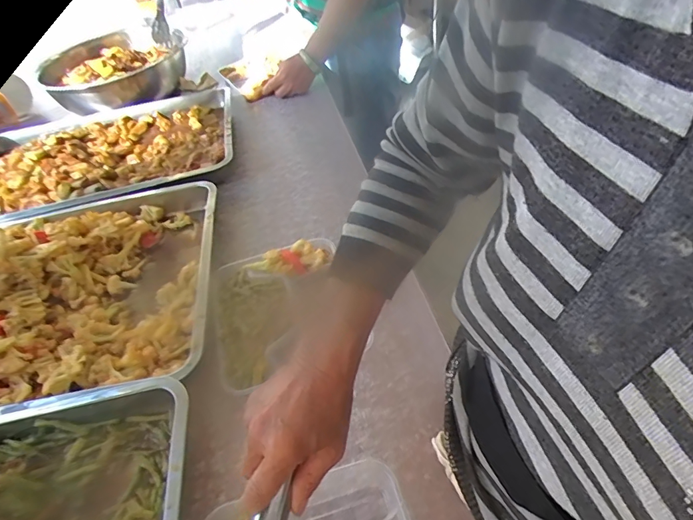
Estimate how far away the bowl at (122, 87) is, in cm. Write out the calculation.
Endpoints: (38, 82), (183, 50)
True size ≈ 39.4 cm
Apparent size = √((183 - 38)² + (82 - 50)²) = 148 px
Focal length ≈ 430 px
Distance from the camera = focal length · true size / apparent size = 430 · 39.4 / 148 = 114.5 cm
